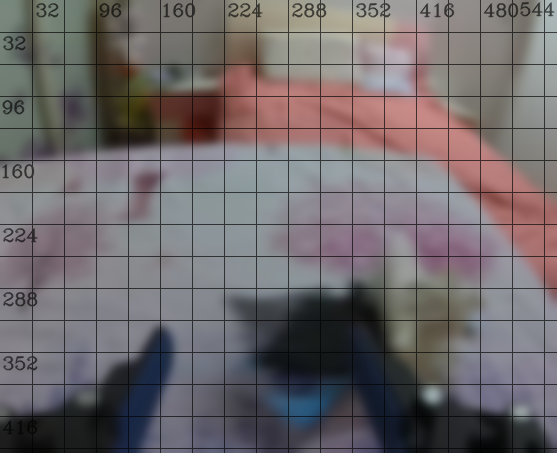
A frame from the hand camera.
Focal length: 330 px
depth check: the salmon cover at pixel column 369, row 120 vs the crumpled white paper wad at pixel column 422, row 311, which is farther salmon cover
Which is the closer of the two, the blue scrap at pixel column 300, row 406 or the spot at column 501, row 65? blue scrap at pixel column 300, row 406
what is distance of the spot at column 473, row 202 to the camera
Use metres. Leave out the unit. 0.391
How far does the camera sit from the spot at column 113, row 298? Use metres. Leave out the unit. 0.216
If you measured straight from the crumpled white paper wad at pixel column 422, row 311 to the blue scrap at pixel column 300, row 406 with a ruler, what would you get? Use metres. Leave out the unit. 0.085
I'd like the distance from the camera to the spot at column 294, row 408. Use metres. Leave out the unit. 0.148
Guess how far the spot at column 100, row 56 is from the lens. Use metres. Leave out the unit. 1.742
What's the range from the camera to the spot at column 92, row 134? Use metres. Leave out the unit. 1.834
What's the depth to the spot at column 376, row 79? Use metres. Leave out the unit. 1.977
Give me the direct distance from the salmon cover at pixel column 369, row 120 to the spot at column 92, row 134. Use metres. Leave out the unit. 1.697
